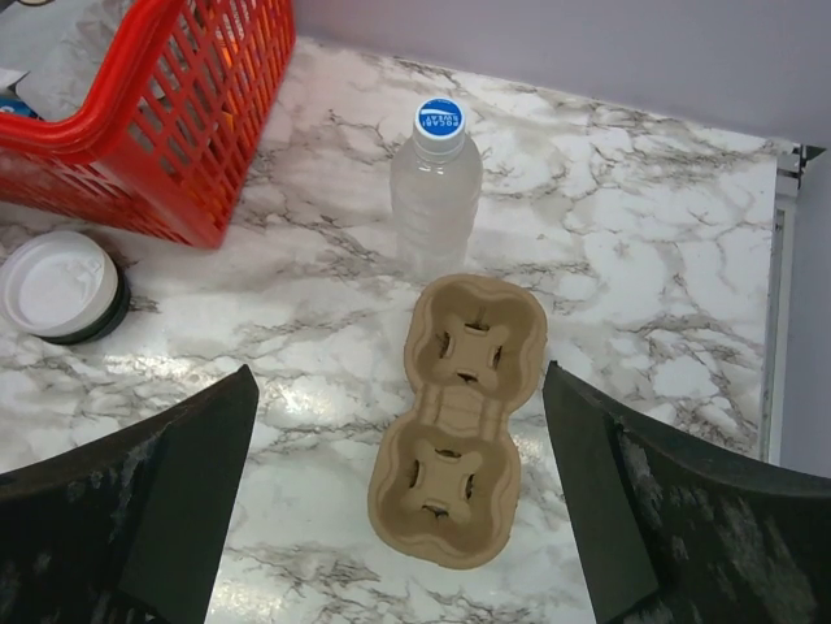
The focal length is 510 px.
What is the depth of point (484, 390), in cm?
41.4
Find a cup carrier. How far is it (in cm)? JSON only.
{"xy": [457, 423], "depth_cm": 38.1}
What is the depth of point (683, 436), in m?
0.095
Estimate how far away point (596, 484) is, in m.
0.108
